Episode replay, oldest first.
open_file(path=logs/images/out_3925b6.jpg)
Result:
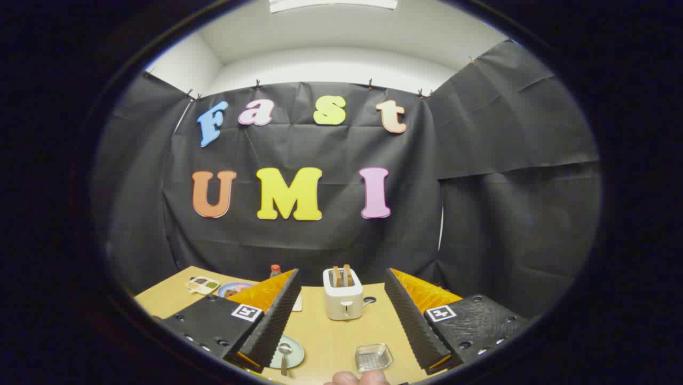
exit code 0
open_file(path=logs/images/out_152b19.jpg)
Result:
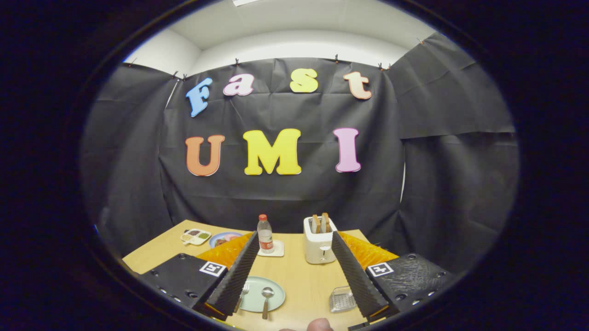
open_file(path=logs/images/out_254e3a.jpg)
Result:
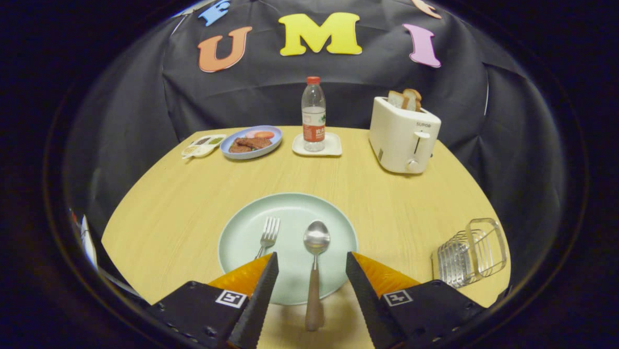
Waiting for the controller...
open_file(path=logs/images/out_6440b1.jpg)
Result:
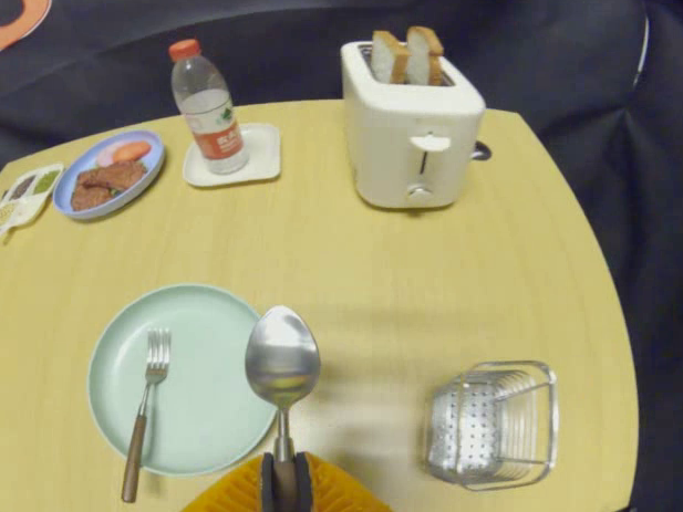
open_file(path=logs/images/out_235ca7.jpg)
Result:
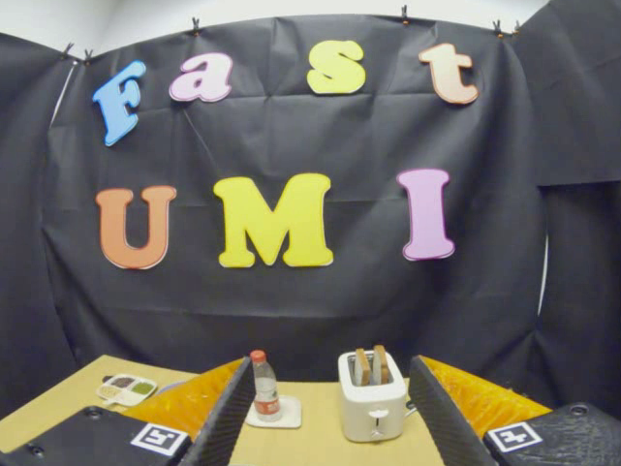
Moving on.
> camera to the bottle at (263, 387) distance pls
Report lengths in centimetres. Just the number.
57
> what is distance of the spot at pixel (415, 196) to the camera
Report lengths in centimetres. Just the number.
87
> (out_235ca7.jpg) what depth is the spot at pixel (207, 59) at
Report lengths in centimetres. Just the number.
93
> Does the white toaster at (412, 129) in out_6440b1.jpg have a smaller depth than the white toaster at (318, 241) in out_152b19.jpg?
yes
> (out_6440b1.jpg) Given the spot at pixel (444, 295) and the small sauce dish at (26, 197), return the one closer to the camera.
spot at pixel (444, 295)
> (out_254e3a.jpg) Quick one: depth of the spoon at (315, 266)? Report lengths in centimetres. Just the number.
20
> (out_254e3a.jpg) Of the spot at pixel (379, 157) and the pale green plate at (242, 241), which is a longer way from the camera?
spot at pixel (379, 157)
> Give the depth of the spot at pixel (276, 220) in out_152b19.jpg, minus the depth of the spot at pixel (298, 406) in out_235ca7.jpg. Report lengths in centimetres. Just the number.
20
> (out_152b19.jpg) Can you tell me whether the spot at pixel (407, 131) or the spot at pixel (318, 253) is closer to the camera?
spot at pixel (318, 253)
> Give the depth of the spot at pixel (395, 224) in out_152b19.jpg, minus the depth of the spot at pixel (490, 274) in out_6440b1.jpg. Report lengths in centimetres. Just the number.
40
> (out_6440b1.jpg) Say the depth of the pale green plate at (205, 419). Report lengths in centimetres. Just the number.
28
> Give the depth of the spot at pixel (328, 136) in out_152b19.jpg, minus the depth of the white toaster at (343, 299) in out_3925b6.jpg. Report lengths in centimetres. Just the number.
44
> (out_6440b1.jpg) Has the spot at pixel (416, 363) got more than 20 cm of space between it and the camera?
yes
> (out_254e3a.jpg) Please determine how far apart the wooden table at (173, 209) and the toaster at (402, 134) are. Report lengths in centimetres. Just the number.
54
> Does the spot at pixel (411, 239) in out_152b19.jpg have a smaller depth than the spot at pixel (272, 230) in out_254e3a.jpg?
no
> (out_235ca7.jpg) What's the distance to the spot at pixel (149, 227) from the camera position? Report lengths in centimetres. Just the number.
92
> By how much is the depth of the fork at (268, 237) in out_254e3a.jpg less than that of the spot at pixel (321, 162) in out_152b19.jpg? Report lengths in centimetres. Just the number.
63
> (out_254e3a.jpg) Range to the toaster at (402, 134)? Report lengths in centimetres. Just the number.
30
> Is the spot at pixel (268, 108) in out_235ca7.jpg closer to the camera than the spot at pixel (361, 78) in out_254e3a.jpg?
no
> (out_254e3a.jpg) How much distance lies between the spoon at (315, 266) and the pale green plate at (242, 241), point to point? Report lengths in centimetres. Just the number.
12
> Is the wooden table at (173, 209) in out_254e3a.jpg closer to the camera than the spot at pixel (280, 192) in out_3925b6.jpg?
yes
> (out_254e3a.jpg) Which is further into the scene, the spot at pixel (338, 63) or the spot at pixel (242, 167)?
spot at pixel (338, 63)
